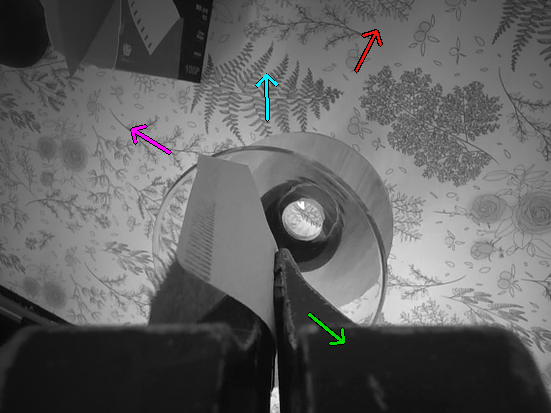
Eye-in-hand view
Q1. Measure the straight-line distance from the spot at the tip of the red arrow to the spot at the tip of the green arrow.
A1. 35.7 centimeters

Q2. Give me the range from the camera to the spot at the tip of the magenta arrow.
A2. 42.8 centimeters

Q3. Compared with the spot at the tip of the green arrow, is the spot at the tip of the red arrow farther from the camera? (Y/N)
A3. Y

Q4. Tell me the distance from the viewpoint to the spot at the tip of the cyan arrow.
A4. 37.3 centimeters

